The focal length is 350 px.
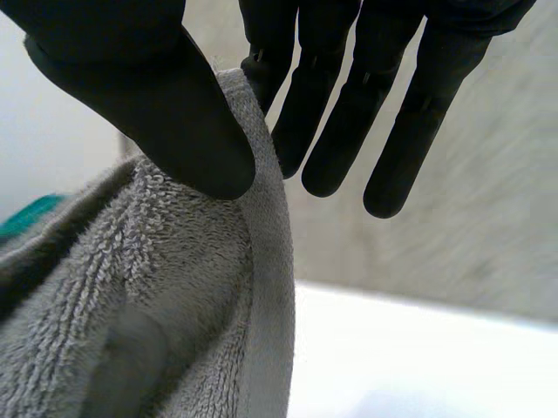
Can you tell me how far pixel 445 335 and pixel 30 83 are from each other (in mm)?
886

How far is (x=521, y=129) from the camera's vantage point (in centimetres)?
47.0

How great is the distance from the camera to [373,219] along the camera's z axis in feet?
1.966

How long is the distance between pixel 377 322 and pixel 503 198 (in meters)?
0.261

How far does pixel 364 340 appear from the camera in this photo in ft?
1.559

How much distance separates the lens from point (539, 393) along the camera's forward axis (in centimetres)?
37.0

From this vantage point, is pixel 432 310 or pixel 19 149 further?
pixel 19 149

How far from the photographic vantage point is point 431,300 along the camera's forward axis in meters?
0.580

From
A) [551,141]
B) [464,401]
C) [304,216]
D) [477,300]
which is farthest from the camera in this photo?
[304,216]

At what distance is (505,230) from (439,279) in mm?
125

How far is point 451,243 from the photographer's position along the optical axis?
547 millimetres

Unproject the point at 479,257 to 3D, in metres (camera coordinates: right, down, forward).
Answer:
(0.318, 0.080, 0.531)

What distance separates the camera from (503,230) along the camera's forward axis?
1.670 ft

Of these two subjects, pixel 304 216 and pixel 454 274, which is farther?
pixel 304 216

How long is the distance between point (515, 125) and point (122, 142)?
0.811 meters

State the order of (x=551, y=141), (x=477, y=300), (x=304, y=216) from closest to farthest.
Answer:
(x=551, y=141)
(x=477, y=300)
(x=304, y=216)

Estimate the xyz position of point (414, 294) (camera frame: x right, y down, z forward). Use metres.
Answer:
(0.240, 0.153, 0.591)

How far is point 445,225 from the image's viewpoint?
54.5 cm

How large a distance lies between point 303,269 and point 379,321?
19.9cm

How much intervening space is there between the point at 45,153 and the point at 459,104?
0.800m

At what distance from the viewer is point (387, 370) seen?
16.21 inches

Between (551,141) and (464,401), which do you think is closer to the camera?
(464,401)

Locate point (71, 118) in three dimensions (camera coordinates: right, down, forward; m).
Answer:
(-0.455, -0.195, 0.761)
